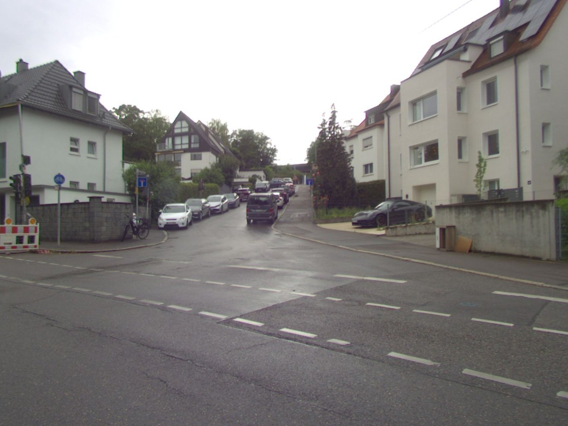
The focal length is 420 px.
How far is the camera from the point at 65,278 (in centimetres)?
924

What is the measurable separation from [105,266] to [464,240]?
11.1m

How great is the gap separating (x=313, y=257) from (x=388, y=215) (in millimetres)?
7378

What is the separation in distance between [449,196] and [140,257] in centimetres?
1968

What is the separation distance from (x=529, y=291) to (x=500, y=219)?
5797mm

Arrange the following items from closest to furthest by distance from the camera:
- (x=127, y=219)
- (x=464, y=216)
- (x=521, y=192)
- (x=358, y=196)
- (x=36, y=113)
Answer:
(x=464, y=216)
(x=127, y=219)
(x=521, y=192)
(x=36, y=113)
(x=358, y=196)

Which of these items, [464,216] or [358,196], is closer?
[464,216]

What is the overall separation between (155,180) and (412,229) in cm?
1677

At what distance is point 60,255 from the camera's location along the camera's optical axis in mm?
14315

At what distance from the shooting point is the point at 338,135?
108ft

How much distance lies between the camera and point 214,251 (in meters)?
14.5

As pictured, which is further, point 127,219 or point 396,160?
point 396,160

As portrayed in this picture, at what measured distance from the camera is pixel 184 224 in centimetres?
2443

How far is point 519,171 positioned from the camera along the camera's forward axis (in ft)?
77.6

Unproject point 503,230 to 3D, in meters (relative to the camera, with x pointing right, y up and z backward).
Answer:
(6.25, -0.48, -12.59)

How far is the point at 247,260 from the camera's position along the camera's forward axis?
12.1 m

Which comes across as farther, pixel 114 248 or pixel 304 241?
pixel 304 241

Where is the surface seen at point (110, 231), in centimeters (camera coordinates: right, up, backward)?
(-763, -78, -1766)

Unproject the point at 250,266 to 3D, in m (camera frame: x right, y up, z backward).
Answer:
(-0.86, -1.33, -10.50)

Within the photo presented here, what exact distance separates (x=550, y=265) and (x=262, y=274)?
21.6 ft

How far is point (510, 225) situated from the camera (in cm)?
1236

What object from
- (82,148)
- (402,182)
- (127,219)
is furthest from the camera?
(402,182)

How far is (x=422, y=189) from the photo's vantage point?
2936 cm
